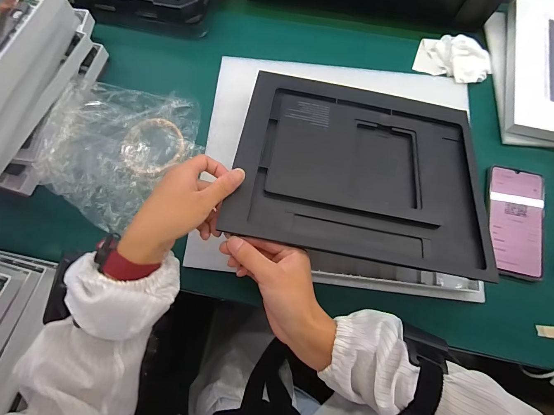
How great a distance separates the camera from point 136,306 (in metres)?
0.259

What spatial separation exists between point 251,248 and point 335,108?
0.728 ft

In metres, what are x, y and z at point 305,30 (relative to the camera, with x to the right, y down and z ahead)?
(0.050, -0.306, 0.535)

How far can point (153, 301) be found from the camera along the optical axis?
27.0 centimetres

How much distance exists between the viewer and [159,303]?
10.81 inches

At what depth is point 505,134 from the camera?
1.433 ft

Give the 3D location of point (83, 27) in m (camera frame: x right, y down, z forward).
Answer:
(-0.285, -0.266, 0.457)

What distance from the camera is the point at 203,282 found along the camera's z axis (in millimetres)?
404

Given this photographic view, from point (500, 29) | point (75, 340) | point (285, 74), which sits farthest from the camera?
point (500, 29)

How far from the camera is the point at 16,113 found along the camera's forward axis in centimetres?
36.5

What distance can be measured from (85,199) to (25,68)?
6.28 inches

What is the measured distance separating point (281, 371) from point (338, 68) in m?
0.492

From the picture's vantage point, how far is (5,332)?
334 millimetres

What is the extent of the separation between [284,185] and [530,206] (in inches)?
13.04

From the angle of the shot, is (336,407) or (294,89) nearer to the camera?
(294,89)

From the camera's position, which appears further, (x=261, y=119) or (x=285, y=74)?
(x=285, y=74)

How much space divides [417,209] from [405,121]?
130mm

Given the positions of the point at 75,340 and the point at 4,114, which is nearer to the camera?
the point at 75,340

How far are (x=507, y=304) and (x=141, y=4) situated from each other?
66.8 cm

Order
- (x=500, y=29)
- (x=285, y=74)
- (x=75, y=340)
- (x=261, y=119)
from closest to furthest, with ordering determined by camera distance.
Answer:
1. (x=75, y=340)
2. (x=261, y=119)
3. (x=285, y=74)
4. (x=500, y=29)

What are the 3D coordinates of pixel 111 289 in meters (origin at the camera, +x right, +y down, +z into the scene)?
(-0.133, 0.066, 0.249)

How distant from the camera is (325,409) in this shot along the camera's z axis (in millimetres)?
491

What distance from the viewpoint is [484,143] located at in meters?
0.443
